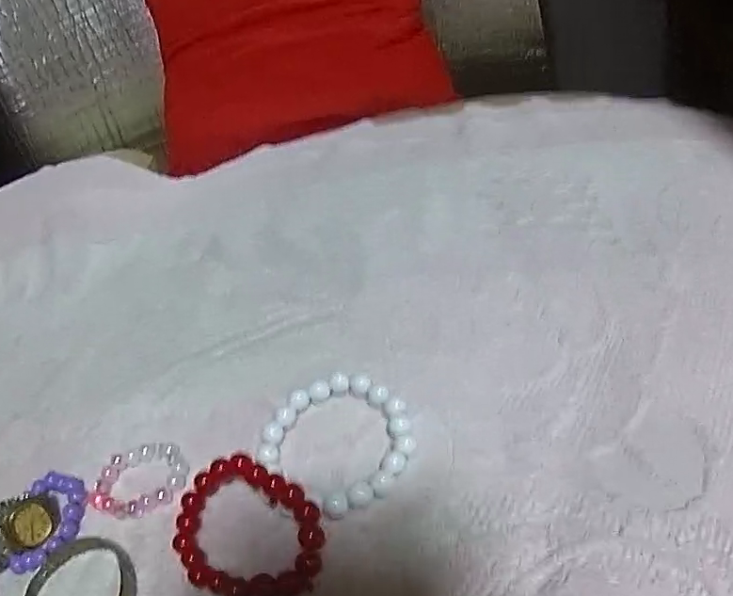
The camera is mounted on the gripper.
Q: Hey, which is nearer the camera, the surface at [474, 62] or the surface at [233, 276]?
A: The surface at [233, 276].
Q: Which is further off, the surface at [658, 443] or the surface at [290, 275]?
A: The surface at [290, 275].
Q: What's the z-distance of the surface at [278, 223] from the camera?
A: 42.7 cm.
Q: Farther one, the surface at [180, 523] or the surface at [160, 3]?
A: The surface at [160, 3].
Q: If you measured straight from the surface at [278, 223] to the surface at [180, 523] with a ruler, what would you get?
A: 26.3 cm.
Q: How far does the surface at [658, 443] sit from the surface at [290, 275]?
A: 23.0 cm.
